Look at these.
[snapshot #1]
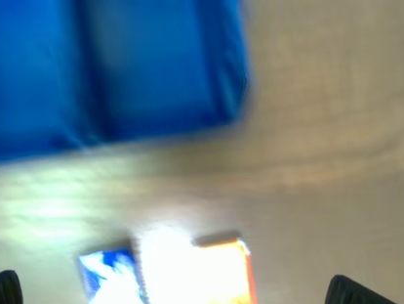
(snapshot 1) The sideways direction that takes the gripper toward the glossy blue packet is left.
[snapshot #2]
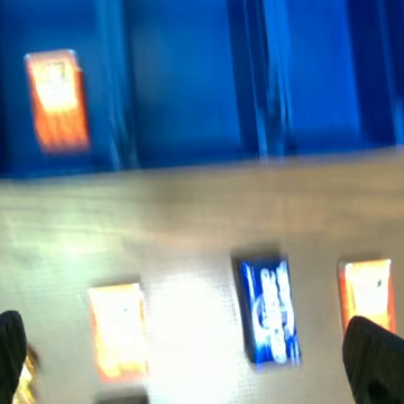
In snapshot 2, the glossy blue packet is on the right.
